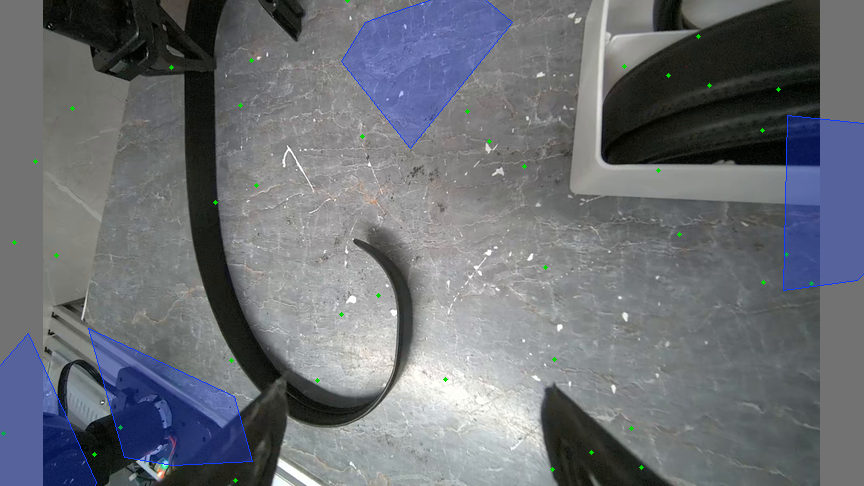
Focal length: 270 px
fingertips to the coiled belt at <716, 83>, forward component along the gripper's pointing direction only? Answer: 8.0 centimetres
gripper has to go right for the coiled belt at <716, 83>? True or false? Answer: true
